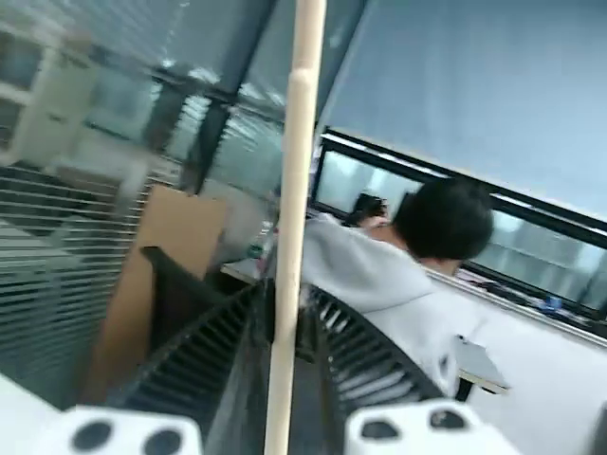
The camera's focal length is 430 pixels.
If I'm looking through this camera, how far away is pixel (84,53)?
approx. 83.0 cm
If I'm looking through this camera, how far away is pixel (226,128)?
approx. 129.2 cm
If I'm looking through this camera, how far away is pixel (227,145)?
approx. 132.2 cm
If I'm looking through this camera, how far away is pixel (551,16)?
approx. 185.0 cm
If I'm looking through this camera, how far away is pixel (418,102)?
approx. 193.7 cm
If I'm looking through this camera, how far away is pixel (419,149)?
approx. 193.1 cm
